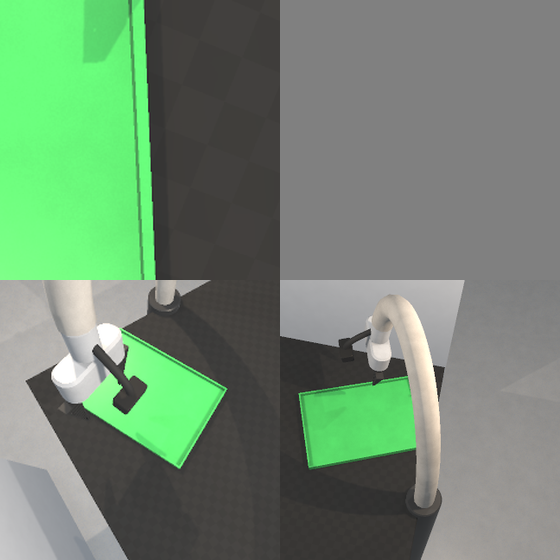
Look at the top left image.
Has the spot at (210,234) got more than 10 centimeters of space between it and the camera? yep
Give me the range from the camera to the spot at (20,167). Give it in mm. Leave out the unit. 182
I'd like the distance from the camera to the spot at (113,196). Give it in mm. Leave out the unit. 186
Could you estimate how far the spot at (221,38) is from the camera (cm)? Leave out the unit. 19.0
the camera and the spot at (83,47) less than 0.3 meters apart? yep
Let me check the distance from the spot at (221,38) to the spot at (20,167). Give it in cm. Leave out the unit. 8.6
